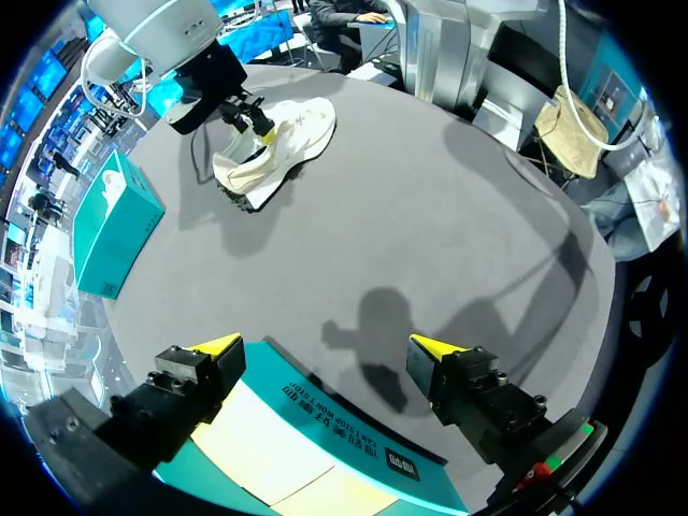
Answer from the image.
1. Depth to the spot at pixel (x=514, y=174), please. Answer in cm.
34.7cm.
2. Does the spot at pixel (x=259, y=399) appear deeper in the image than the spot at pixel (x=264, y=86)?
No.
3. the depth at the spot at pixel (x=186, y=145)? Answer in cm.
50.8cm.
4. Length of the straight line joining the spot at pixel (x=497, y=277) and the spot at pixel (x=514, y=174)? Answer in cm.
24.1cm.
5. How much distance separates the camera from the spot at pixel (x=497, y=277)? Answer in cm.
30.2cm.
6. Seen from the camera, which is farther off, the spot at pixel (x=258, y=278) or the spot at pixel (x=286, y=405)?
The spot at pixel (x=258, y=278).
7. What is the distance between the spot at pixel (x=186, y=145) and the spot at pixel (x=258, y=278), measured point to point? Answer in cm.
51.3cm.
